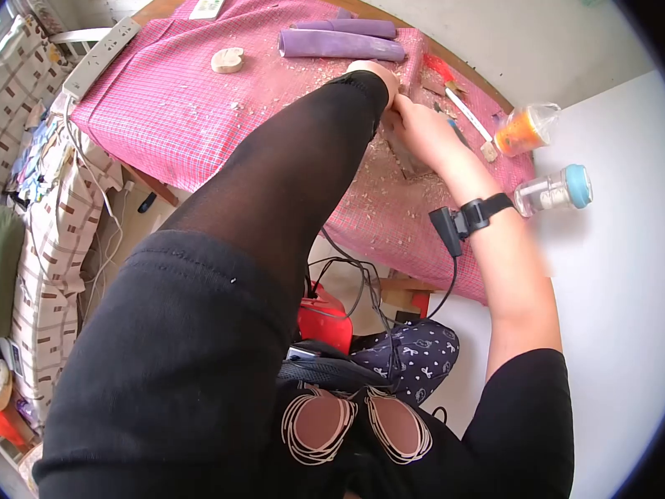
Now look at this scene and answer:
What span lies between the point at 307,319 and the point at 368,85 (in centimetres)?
50.9

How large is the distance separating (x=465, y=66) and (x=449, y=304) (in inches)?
31.25

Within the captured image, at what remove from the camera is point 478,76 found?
20.29 inches

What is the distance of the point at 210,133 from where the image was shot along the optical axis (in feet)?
0.940

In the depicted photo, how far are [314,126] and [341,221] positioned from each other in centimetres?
18.1

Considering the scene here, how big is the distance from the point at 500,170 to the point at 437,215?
299mm

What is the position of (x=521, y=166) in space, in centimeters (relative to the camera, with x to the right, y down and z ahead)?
(48.8, -20.8, 49.6)

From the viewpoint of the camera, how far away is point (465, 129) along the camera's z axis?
436 millimetres

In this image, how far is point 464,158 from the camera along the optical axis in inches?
11.51

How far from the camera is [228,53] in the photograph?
0.286 meters

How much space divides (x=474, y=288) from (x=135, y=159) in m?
0.620

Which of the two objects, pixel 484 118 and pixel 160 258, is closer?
pixel 160 258

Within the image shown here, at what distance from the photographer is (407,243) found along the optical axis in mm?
359

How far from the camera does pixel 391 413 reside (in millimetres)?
229

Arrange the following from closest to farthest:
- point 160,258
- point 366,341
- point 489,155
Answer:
point 160,258
point 489,155
point 366,341

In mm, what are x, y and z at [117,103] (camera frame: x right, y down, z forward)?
(-330, -231, 241)

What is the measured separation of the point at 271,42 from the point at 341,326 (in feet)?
2.074

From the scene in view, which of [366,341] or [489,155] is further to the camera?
[366,341]

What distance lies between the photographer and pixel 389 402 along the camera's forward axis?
0.250 m

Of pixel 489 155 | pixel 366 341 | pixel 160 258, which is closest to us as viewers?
pixel 160 258

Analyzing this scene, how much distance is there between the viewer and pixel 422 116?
0.991ft

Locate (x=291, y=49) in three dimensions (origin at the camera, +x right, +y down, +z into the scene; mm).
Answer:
(-57, -318, 311)
